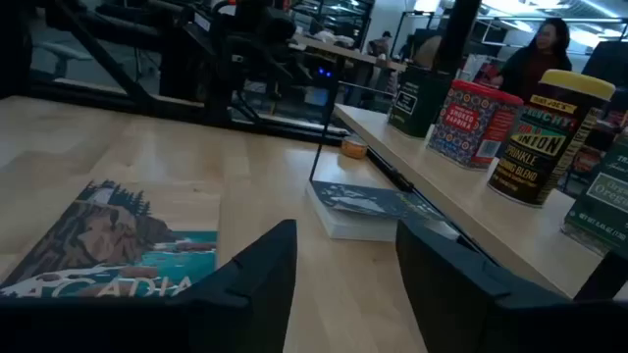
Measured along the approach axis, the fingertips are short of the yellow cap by 15 cm.
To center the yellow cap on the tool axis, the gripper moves 19 cm right and 4 cm up.
